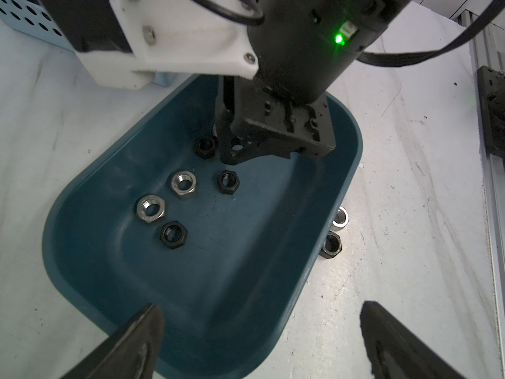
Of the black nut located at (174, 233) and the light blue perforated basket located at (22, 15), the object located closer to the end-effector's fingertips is the black nut.
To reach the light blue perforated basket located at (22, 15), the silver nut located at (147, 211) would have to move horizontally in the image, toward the left.
